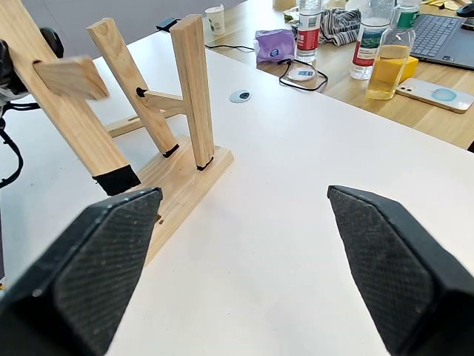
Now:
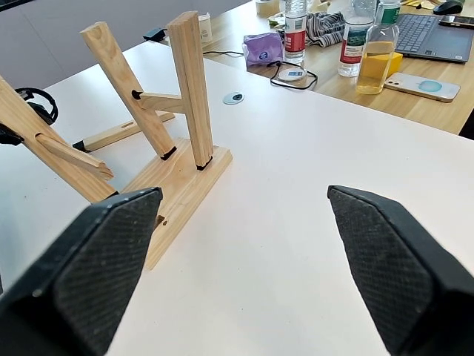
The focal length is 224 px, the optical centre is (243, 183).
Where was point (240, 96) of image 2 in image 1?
[247, 95]
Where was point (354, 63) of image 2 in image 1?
[367, 66]
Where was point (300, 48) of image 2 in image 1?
[312, 47]
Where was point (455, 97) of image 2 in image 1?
[469, 108]
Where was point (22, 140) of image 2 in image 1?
moved
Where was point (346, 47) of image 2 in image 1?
[359, 48]
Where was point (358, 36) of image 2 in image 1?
[372, 38]
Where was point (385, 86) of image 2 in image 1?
[397, 92]
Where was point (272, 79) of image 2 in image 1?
[281, 78]
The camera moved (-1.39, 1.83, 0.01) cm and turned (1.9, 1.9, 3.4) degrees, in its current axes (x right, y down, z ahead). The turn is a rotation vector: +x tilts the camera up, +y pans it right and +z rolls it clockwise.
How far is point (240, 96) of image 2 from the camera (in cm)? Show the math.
Same point in image 1: (247, 95)
Lens distortion: small
Without the rotation = (247, 95) rotated by (-1.9, -1.9, -3.4) degrees = (235, 104)
Parallax in y = 104 - 96 = 8 px, too small to triangulate
Depth by eye ≈ 60.1 cm
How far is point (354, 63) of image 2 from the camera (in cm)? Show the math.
Same point in image 1: (367, 66)
Lens distortion: small
Without the rotation = (367, 66) rotated by (-1.9, -1.9, -3.4) degrees = (349, 71)
Parallax in y = 71 - 63 = 8 px, too small to triangulate
Depth by eye ≈ 58.2 cm
